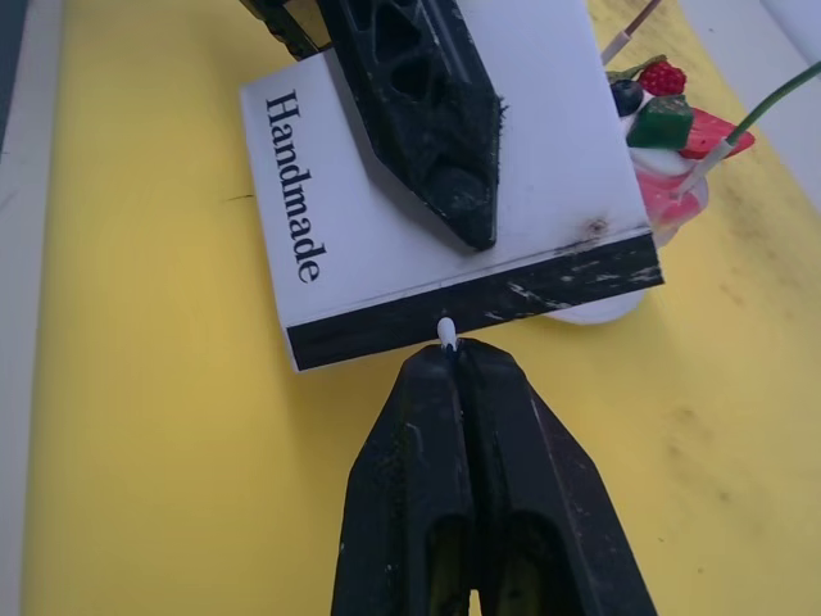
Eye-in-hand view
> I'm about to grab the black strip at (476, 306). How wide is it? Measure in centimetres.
1.1 centimetres
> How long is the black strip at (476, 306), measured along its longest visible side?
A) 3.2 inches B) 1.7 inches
A
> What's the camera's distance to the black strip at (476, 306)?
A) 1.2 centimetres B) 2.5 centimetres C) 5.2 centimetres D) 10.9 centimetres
D
